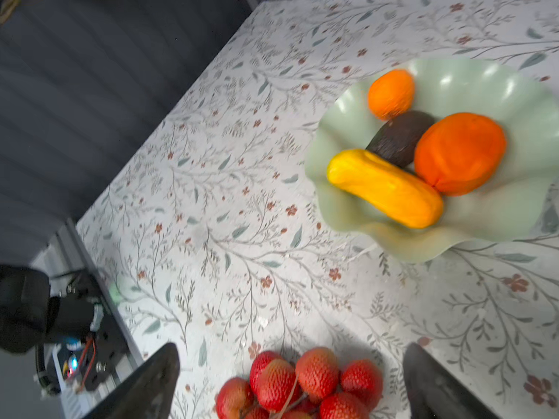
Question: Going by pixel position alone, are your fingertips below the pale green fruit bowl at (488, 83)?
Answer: Yes

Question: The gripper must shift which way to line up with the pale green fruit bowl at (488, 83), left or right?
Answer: Right

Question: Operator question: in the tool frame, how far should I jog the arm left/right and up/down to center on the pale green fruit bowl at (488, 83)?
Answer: Right by 20.3 centimetres, up by 8.6 centimetres

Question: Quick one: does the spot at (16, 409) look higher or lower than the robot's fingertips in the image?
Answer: Lower

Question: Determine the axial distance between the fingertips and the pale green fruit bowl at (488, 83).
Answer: 21.8 centimetres

